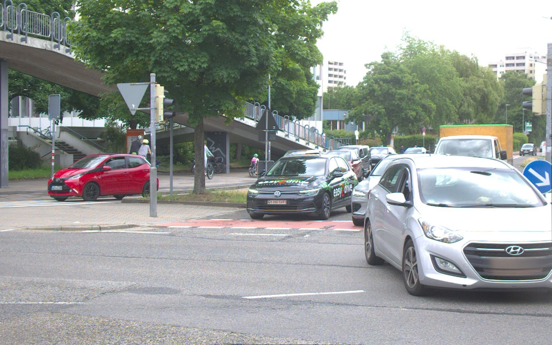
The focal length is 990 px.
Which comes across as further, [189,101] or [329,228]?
[189,101]

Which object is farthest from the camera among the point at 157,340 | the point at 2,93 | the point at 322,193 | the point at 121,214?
the point at 2,93

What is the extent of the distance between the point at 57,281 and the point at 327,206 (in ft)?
34.3

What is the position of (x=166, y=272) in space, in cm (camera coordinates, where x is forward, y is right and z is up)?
(1246, -137, -131)

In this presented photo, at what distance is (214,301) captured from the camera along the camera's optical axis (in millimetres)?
10225

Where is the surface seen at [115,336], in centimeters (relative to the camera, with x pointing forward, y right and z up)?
(815, -132, -138)

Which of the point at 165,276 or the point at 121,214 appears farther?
the point at 121,214

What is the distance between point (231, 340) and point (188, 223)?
12.8 metres

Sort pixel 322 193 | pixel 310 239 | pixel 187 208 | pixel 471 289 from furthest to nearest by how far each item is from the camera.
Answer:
pixel 187 208
pixel 322 193
pixel 310 239
pixel 471 289

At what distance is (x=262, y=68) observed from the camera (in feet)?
83.1

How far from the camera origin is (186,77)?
2509 cm

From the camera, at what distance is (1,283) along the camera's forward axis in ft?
37.2

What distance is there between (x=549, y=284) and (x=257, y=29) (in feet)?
53.9

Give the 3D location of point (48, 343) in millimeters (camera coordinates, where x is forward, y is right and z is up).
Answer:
(7738, -1771, -1365)

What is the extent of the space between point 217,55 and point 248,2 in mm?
2237

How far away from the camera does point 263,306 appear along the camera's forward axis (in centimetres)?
992

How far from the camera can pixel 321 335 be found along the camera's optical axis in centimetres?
834

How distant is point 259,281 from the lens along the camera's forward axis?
462 inches

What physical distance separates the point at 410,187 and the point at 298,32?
17.2 metres

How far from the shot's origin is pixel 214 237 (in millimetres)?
17098

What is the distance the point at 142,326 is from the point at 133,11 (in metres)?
18.7

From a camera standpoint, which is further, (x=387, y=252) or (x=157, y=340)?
(x=387, y=252)

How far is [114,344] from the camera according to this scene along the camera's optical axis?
767 cm
